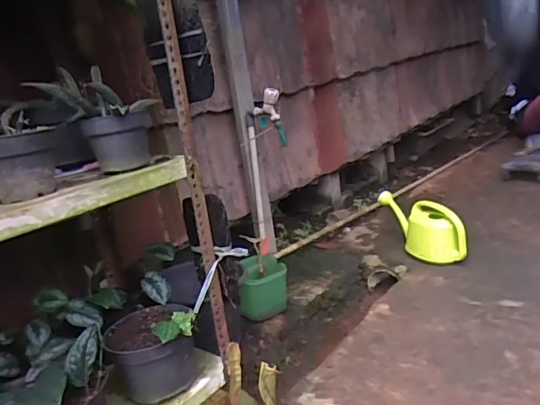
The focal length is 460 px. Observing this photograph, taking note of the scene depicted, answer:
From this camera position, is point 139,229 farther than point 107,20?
Yes

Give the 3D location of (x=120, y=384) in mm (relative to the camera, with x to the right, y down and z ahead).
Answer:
(-288, 351, 875)

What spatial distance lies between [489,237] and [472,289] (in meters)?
0.48

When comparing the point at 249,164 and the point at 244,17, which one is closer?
the point at 244,17

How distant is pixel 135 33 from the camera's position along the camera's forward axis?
90.6cm

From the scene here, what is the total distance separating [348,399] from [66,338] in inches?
24.65

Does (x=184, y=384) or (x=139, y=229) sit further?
(x=139, y=229)

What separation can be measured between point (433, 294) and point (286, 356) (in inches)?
19.65

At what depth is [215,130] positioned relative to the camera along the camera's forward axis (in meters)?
1.45

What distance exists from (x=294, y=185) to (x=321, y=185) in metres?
0.33

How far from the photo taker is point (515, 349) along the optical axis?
1.17 metres

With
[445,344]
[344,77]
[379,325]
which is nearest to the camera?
[445,344]

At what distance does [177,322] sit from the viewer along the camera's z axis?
0.82 meters

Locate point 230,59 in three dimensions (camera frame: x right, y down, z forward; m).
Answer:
(-0.122, -0.445, 1.418)

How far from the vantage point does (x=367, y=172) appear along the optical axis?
8.402 feet

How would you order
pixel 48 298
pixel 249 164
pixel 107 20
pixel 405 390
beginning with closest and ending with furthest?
pixel 48 298
pixel 107 20
pixel 405 390
pixel 249 164

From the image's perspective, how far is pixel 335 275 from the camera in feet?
5.70

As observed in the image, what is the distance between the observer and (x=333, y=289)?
1.66 m

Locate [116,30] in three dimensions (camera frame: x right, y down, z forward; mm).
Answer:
(-320, -358, 938)

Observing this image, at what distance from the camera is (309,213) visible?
7.334 ft

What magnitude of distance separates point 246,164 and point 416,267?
73.7 cm

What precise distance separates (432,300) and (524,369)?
340 millimetres

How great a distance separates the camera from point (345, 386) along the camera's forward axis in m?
1.09
